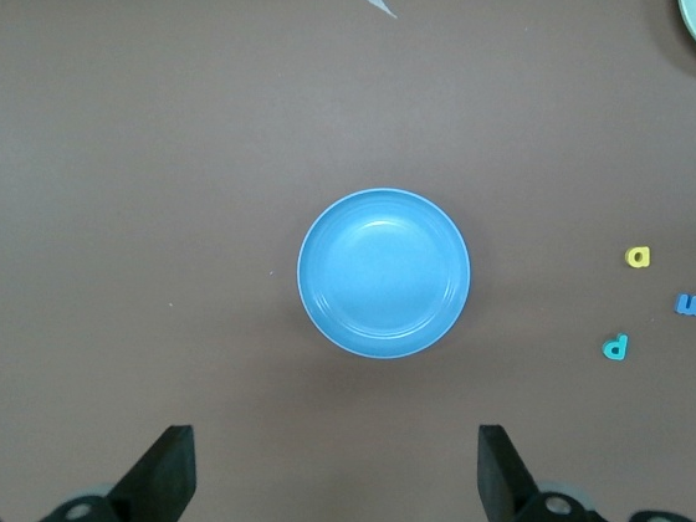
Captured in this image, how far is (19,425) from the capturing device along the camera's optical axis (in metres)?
0.627

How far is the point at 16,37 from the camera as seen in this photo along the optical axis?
0.562 meters

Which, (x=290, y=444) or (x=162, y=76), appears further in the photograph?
(x=290, y=444)

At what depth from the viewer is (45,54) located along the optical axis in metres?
0.563

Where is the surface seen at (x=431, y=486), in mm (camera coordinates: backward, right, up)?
(-606, 106, -285)

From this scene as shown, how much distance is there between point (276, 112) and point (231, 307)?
9.35 inches

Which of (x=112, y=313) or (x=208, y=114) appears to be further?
(x=112, y=313)

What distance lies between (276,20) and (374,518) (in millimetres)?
618

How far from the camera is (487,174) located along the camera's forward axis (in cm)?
55.2

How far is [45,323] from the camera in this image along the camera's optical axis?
607 mm

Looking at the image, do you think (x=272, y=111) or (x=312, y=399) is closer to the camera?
(x=272, y=111)

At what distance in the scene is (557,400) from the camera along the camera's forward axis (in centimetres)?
58.2

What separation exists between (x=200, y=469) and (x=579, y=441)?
478 millimetres

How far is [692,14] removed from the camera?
507mm

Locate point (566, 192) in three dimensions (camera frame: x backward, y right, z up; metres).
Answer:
(-0.549, 0.255, 0.081)

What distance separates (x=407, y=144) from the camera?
0.553m

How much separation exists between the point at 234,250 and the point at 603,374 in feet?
1.551

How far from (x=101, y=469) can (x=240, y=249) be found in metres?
0.341

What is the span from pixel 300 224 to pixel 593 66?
1.251ft

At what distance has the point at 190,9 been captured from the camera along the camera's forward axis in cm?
54.6

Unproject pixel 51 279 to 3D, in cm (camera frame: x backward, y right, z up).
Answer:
(-59.9, -36.1, -2.2)
